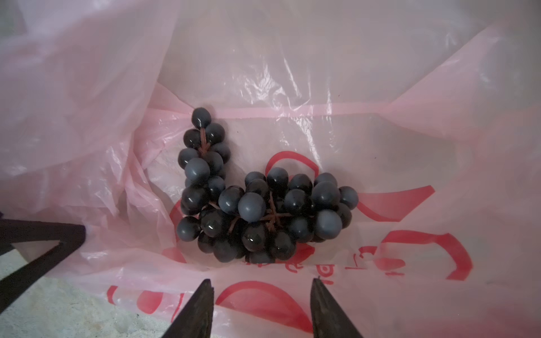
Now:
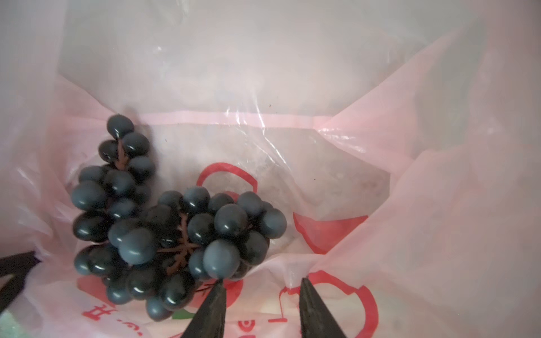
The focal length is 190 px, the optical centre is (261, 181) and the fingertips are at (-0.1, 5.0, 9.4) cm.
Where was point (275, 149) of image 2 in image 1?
[339, 135]
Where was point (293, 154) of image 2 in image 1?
[356, 138]
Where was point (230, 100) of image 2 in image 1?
[300, 91]
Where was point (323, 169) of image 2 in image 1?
[383, 150]
